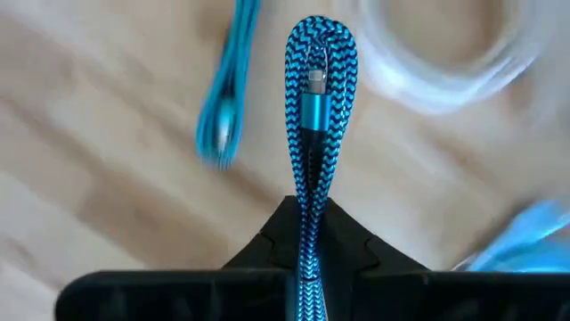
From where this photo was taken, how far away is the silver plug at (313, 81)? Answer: approximately 3.4 inches
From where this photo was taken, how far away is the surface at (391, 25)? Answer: approximately 8.3 inches
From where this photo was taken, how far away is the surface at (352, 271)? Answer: approximately 2.5 inches
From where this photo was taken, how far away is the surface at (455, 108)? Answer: approximately 8.4 inches
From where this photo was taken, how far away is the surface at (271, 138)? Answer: approximately 7.9 inches
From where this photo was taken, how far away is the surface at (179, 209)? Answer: approximately 7.7 inches
